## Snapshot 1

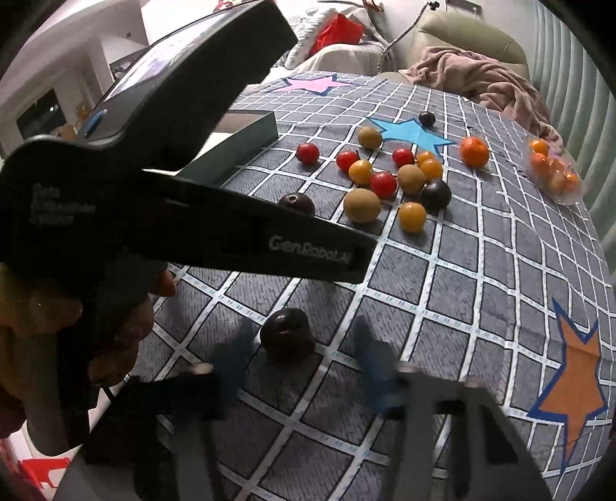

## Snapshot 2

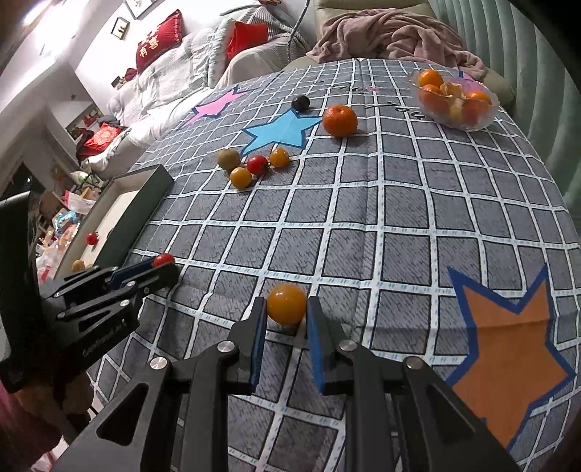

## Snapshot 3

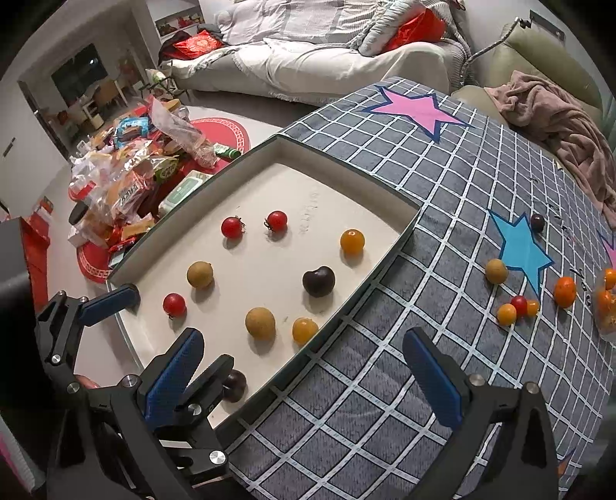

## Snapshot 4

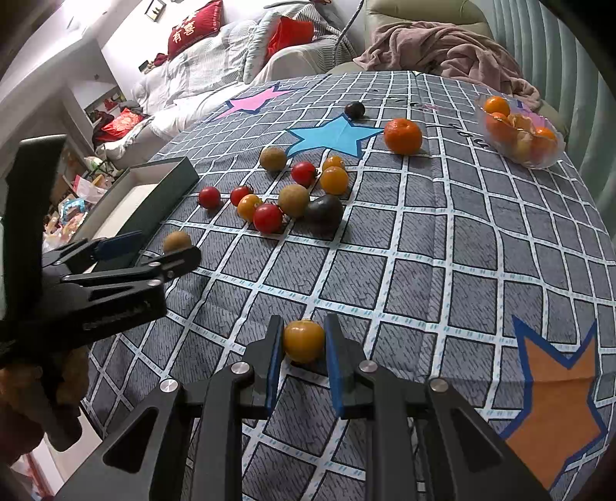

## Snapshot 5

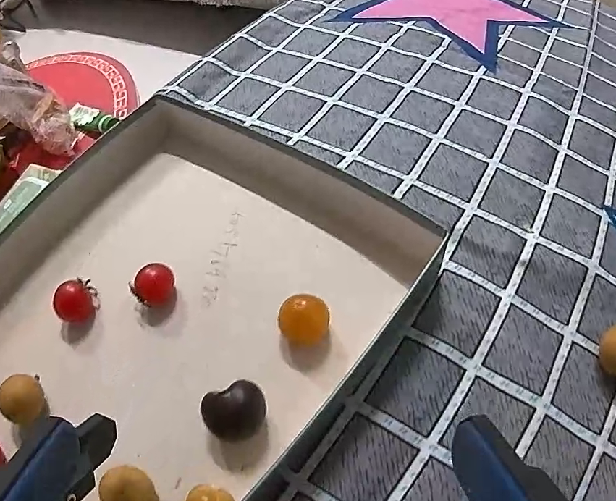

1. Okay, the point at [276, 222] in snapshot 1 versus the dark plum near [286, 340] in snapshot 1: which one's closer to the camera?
Pretty sure it's the point at [276, 222] in snapshot 1.
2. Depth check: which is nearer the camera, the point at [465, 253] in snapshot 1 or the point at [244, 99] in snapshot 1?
The point at [465, 253] in snapshot 1 is the nearer one.
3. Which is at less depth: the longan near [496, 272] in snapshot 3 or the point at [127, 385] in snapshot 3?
The nearer one is the point at [127, 385] in snapshot 3.
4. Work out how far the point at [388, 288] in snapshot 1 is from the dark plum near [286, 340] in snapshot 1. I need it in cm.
roughly 6.9 centimeters
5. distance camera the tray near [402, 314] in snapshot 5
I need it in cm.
Around 18.7 centimeters.
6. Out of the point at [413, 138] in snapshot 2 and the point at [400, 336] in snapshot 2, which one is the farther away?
The point at [413, 138] in snapshot 2 is the farther one.
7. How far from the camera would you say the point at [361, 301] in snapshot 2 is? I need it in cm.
That's 12.4 centimeters.
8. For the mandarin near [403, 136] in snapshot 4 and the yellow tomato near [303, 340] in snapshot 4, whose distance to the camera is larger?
That would be the mandarin.
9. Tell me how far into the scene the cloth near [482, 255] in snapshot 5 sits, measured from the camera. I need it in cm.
Around 22.0 centimeters.
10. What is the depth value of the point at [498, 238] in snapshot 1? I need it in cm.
It's roughly 14.7 centimeters from the lens.
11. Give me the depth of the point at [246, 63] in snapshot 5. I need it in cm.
The point at [246, 63] in snapshot 5 sits about 33.6 centimeters away.
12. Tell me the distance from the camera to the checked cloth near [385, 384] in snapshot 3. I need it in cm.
About 16.6 centimeters.
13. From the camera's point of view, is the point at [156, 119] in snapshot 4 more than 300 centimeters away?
Nope
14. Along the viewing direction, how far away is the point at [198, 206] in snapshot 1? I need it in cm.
The depth is 5.4 centimeters.
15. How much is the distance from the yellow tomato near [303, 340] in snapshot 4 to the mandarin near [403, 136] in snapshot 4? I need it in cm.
My estimate is 19.0 centimeters.
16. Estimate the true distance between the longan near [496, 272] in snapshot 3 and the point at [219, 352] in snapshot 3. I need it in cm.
I'd say 27.4 centimeters.
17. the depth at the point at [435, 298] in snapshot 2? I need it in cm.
Close to 10.8 centimeters.
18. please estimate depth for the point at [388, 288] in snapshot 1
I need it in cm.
That's 13.5 centimeters.
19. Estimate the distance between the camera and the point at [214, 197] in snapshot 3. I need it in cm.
Roughly 26.8 centimeters.
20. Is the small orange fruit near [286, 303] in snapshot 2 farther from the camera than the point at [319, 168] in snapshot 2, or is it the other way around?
The point at [319, 168] in snapshot 2 is further away.
